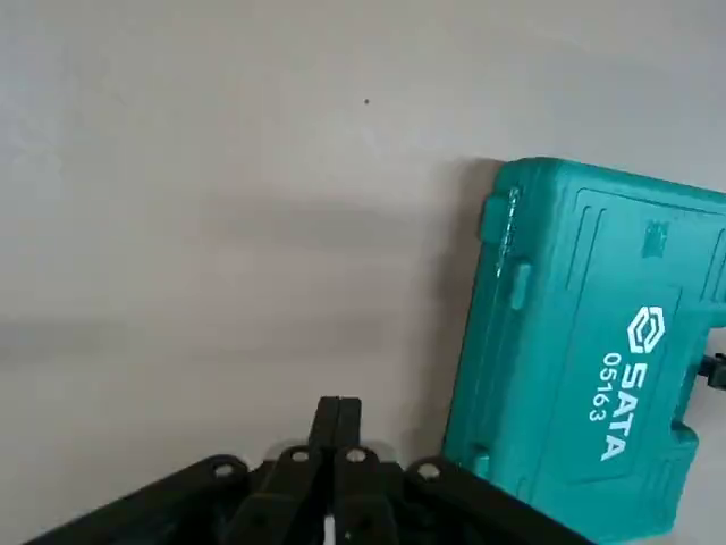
proximity winner pixel <433, 407> vs pixel <51, 206> = Pixel <51, 206>
estimated depth of pixel <630, 283> = 0.34 m
pixel <98, 324> ↔ pixel <276, 196> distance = 0.14 m
depth to pixel <276, 196> = 0.30 m
pixel <433, 407> to pixel <51, 206> straight line = 0.32 m
farther of pixel <98, 324> and pixel <600, 149> = Pixel <600, 149>
